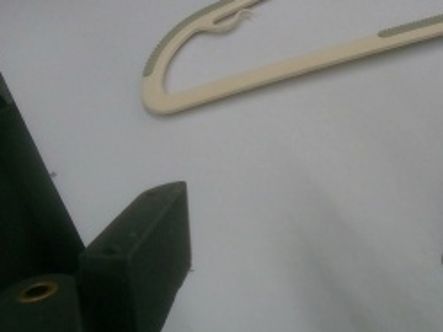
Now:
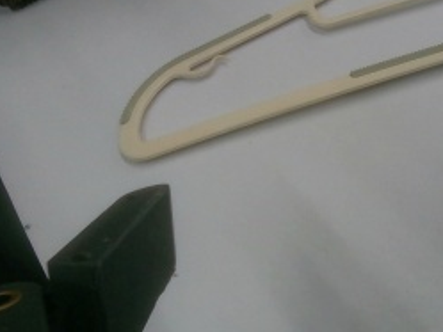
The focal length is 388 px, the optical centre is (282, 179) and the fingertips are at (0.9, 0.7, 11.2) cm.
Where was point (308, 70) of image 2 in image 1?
[335, 28]
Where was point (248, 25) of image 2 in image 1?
out of view
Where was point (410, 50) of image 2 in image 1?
[440, 11]
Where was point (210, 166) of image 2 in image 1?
[232, 123]
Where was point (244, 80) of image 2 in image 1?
[269, 36]
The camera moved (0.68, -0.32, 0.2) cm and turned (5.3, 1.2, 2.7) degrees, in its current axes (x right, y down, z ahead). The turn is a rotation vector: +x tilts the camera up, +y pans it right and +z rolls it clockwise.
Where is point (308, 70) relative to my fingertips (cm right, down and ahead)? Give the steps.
In image 1: (335, 28)
Lens distortion: small
Without the rotation = (335, 28) rotated by (-5.3, -1.2, -2.7) degrees = (319, 66)
Shift in x = 319 - 308 = 11 px
Pixels from centre = 319 - 282 = 37 px
Depth = (focal length · move right - pixels from centre · move ahead) / shift = (388 · 0.68 - 37 · 0.2) / 11 = (263.84 - 7.4) / 11 = 256.44 / 11 = 23.3 cm
Right of the camera = (x - centre x) · depth / focal length = (308 - 282) · 23.3 / 388 = 1.6 cm
Down from the camera = (y - centre y) · depth / focal length = (70 - 179) · 23.3 / 388 = -6.5 cm
Offset = (right, down, depth) - fingertips = (1.6, -6.5, 23.3) - (0.9, 0.7, 11.2) = (0.7, -7.2, 12.1) cm
If I closed now, would that point be between the fingertips? no
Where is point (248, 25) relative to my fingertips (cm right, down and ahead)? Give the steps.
In image 1: out of view, so can't triangulate
Estimated depth ≈ 25.5 cm
Right of the camera = (x - centre x) · depth / focal length = (248 - 282) · 25.5 / 388 = -2.2 cm
Down from the camera = (y - centre y) · depth / focal length = (25 - 179) · 25.5 / 388 = -10.1 cm
Offset = (right, down, depth) - fingertips = (-2.2, -10.1, 25.5) - (0.9, 0.7, 11.2) = (-3.1, -10.8, 14.3) cm
If I closed now, would that point be between the fingertips? no
